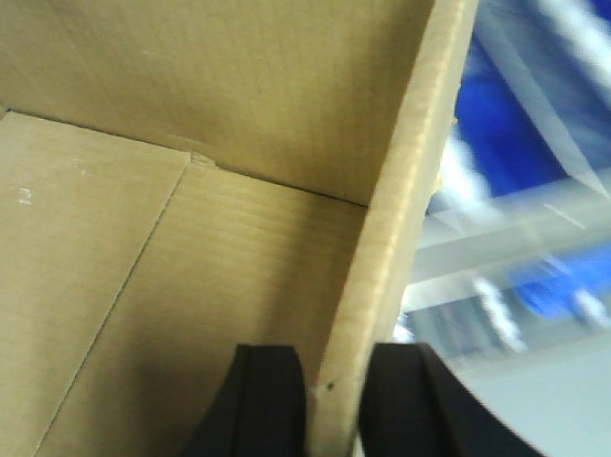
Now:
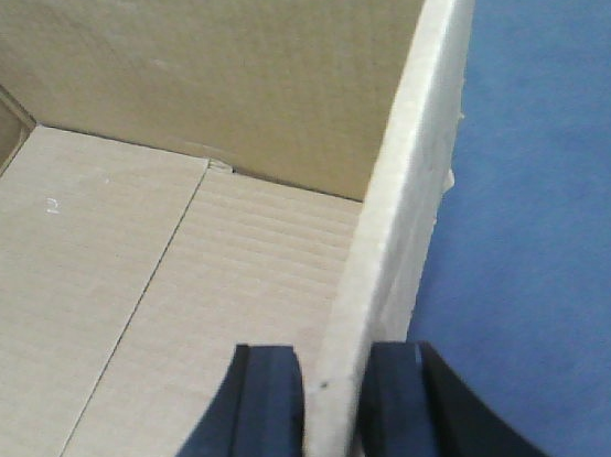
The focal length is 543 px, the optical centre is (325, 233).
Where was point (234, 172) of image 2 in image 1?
[217, 167]
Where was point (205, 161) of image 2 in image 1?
[187, 154]
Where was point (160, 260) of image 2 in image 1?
[135, 258]
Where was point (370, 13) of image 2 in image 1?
[369, 13]
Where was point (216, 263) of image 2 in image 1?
[195, 263]
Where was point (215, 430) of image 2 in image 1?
on the gripper
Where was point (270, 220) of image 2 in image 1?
[252, 219]
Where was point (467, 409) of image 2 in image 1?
on the gripper
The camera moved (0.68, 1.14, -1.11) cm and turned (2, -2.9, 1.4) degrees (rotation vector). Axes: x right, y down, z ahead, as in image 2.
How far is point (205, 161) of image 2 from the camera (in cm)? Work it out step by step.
Same point in image 1: (187, 154)
Lens distortion: small
With the camera's turn undone = (187, 154) rotated by (-2, 2.9, -1.4) degrees = (215, 177)
Disparity in y = 177 − 161 = 16 px
Pixels from centre = 177 − 233 = -56 px
Depth = (focal length × move down − pixels from centre × move ahead) ÷ disparity = (543 × 1.14 − (-56) × (-1.11)) ÷ 16 = (619.02 − 62.16) ÷ 16 = 556.86 ÷ 16 = 34.8 cm
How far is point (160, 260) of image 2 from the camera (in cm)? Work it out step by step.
Same point in image 1: (135, 258)
Lens distortion: small
With the camera's turn undone = (135, 258) rotated by (-2, 2.9, -1.4) degrees = (166, 281)
Disparity in y = 281 − 260 = 21 px
Pixels from centre = 281 − 233 = 48 px
Depth = (focal length × move down − pixels from centre × move ahead) ÷ disparity = (543 × 1.14 − 48 × (-1.11)) ÷ 21 = (619.02 − (-53.28)) ÷ 21 = 672.3 ÷ 21 = 32.0 cm
